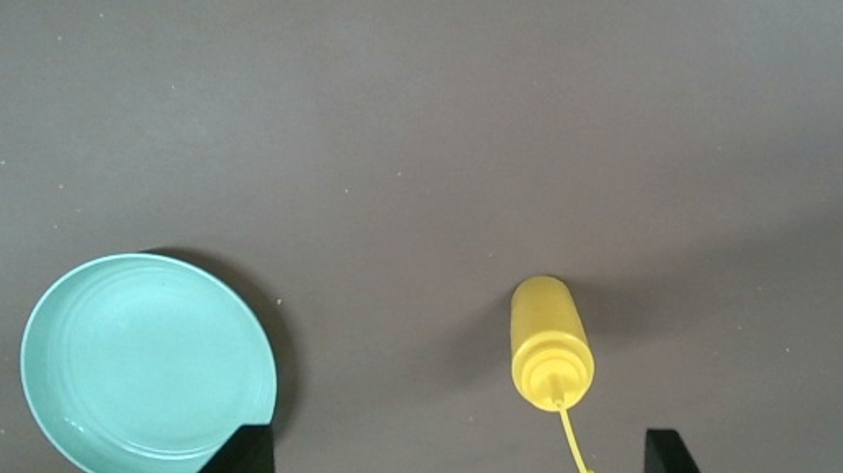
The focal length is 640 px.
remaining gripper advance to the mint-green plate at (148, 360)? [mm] About 337 millimetres.
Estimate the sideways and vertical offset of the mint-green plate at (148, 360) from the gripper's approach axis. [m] 0.275 metres left / 0.100 metres down.
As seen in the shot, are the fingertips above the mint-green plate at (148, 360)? No.
